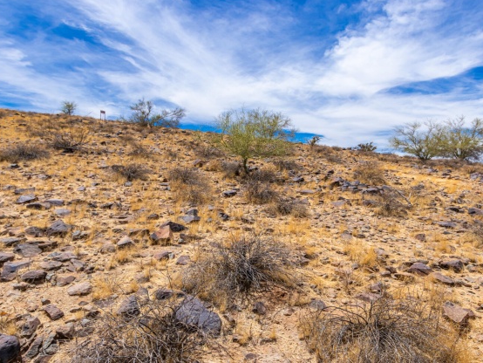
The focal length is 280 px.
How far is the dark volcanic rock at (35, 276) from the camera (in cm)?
406.2
